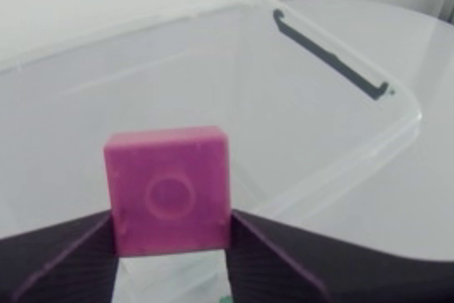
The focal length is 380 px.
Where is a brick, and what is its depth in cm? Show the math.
Location: (166, 193)
Endpoints: (109, 197), (229, 186)
Size in pixels = √((229 − 109)² + (197 − 186)²) = 121 px
True size ≈ 3.1 cm
Depth = focal length × true size ÷ size in pixels = 380 × 3.1 ÷ 121 = 9.7 cm
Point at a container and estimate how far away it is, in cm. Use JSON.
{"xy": [324, 111], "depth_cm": 29.7}
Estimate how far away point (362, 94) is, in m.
0.26
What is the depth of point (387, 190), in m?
0.37
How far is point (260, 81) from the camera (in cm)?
34.4
